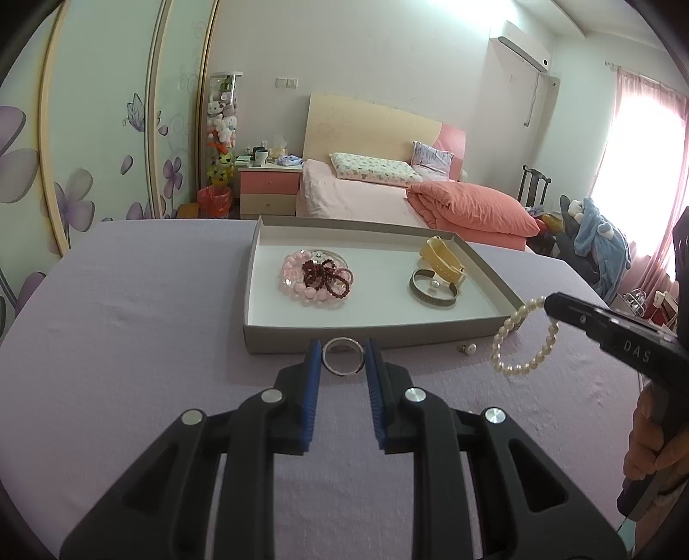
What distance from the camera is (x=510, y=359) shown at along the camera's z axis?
25.0 centimetres

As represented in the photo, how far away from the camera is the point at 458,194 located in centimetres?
121.4

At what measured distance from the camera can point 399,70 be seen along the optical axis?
166.9cm

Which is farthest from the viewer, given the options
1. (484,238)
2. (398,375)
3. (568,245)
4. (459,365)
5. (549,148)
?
(549,148)

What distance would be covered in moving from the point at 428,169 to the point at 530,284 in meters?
1.933

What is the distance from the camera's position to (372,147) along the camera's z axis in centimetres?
200.1

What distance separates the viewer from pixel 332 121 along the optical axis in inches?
71.64

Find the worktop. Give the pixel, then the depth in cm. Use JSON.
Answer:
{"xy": [129, 323], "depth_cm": 19.8}

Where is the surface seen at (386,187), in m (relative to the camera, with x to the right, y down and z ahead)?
(0.292, -0.649, 1.729)

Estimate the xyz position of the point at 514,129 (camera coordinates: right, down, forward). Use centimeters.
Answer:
(189.0, -167.8, 211.6)

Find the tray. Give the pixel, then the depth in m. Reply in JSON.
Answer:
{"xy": [487, 267], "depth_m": 0.354}

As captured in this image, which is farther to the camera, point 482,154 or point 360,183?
point 482,154

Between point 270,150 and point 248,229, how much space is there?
1.783m

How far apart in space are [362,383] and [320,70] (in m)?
2.230

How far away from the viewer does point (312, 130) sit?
6.006ft

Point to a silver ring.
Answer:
(343, 356)

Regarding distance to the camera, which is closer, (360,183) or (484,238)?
(484,238)

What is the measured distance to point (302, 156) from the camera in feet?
6.535

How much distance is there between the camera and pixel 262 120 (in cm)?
174.9

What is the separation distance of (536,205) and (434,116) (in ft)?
4.591
